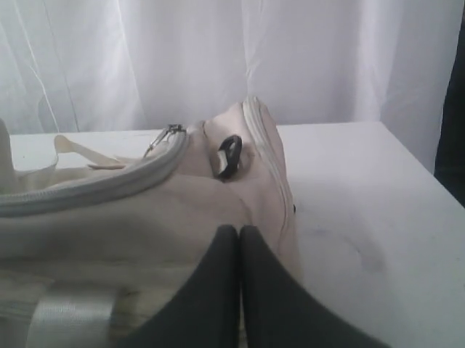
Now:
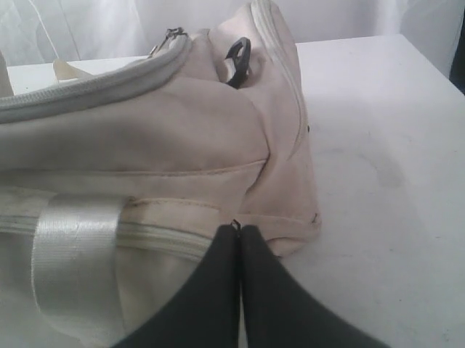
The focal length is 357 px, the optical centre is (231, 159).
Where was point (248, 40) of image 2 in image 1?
[239, 138]
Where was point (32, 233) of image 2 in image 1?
[28, 320]
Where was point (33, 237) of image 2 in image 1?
[28, 324]
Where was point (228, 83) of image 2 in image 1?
[220, 175]
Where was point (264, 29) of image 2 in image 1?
[253, 126]
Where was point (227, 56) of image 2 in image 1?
[220, 148]
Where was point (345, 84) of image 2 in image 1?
[328, 166]
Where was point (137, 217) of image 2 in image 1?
[130, 307]
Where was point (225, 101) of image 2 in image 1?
[217, 197]
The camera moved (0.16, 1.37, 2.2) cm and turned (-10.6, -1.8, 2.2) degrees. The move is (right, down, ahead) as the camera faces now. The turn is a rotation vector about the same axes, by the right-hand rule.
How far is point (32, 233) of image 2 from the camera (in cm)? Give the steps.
Match in image 1: (28, 320)
Lens distortion: small
With the camera's turn undone = (28, 320) rotated by (10.6, 1.8, -2.2) degrees = (59, 251)
Disparity in x = 59 - 32 = 27 px
Pixels from centre = 59 - 231 = -172 px
Depth = (focal length * move right - pixels from centre * move ahead) / disparity = (357 * 0.16 - (-172) * 2.2) / 27 = (57.12 - (-378.4)) / 27 = 435.52 / 27 = 16.1 cm
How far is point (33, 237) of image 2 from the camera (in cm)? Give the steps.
Match in image 1: (28, 324)
Lens distortion: small
With the camera's turn undone = (28, 324) rotated by (10.6, 1.8, -2.2) degrees = (60, 254)
Disparity in x = 60 - 33 = 27 px
Pixels from centre = 60 - 231 = -171 px
Depth = (focal length * move right - pixels from centre * move ahead) / disparity = (357 * 0.16 - (-171) * 2.2) / 27 = (57.12 - (-376.2)) / 27 = 433.32 / 27 = 16.0 cm
